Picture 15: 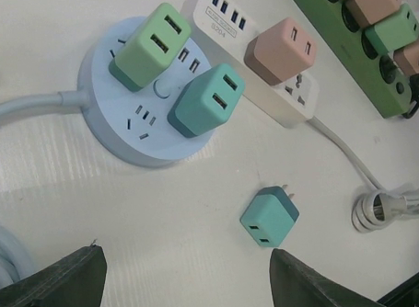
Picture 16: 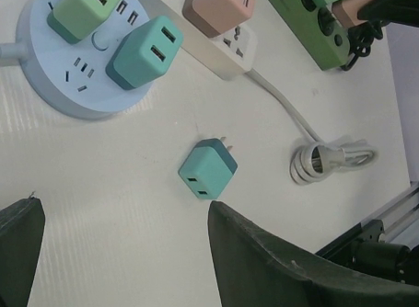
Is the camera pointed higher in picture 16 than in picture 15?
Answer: no
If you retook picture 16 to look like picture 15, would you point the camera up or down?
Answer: up
